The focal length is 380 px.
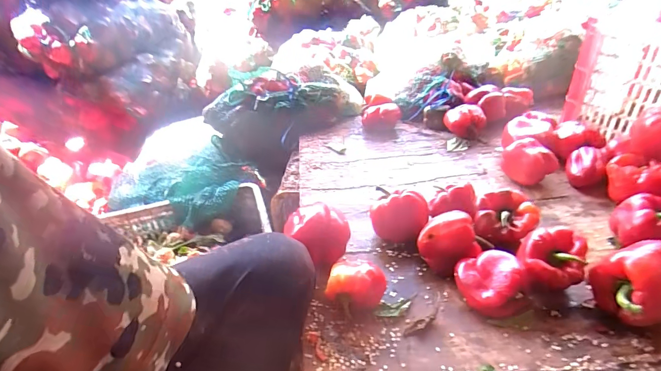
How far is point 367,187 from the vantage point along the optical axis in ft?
2.661

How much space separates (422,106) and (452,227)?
610 mm

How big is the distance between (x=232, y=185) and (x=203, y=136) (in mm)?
752

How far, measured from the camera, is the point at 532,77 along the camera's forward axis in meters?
1.217

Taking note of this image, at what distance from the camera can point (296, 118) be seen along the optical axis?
109.4 centimetres

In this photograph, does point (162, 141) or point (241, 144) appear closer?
point (241, 144)

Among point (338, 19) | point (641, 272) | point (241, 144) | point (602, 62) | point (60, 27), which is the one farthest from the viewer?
point (338, 19)

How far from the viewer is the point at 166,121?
1.641 metres

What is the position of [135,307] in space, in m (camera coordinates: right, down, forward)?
(-0.130, 0.081, 0.253)

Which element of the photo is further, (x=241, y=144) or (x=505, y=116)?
(x=241, y=144)

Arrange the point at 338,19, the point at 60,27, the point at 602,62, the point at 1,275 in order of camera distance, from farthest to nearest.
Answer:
the point at 338,19, the point at 60,27, the point at 602,62, the point at 1,275

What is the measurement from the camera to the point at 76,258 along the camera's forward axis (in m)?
0.227

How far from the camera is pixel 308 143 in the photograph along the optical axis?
1.014 metres

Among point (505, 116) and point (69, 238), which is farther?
point (505, 116)

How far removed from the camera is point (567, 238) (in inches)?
21.35

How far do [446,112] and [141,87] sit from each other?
126.3 cm

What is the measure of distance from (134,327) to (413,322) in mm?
387

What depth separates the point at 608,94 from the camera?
905 mm

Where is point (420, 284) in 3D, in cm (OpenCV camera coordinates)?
(14.1, 15.5, 59.5)

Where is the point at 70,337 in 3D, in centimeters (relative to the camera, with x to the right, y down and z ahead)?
(-15.0, 8.8, 22.0)

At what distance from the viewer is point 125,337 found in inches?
9.66

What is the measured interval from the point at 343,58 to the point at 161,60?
0.970 meters

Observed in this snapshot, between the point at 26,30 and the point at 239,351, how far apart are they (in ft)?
4.741
